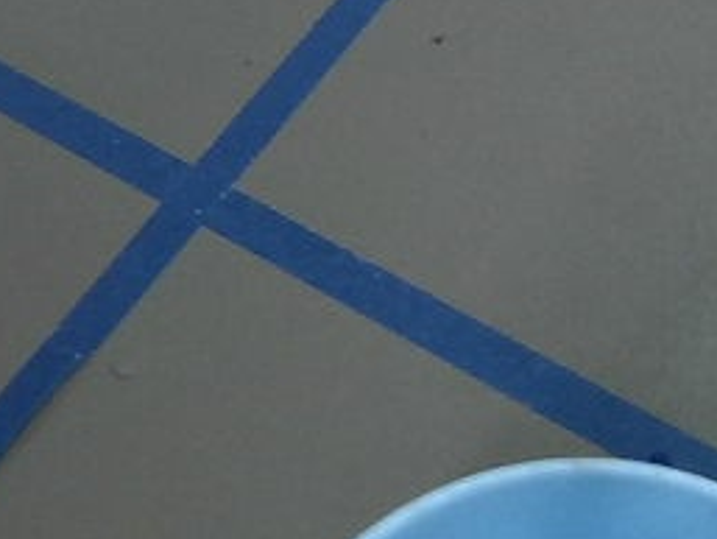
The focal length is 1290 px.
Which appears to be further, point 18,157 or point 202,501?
point 18,157

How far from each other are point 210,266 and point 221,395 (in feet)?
0.09

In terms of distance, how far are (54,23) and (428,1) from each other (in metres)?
0.08

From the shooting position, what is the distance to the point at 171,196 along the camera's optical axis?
0.857 feet

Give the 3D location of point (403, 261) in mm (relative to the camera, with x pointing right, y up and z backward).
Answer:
(9, 2, -248)

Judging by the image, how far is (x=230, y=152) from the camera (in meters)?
0.27

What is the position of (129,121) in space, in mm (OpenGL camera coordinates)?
(-47, 31, -271)

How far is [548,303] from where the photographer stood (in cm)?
24.0

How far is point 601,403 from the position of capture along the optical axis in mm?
230

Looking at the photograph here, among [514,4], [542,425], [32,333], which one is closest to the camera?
[542,425]

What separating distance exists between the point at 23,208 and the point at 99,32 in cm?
4.5

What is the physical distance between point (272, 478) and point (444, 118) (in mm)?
82

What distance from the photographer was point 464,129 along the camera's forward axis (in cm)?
26.0

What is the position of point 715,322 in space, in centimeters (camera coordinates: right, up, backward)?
(6.6, -1.0, -23.4)

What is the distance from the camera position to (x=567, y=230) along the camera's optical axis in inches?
9.71

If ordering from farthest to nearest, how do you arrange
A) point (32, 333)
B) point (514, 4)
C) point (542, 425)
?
point (514, 4), point (32, 333), point (542, 425)

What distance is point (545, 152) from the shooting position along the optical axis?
0.26 meters

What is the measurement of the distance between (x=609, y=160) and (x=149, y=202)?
92 mm

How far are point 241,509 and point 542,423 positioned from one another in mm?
55

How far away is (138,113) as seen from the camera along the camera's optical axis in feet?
0.89

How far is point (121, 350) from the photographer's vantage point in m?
0.25

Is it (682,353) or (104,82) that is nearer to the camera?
(682,353)
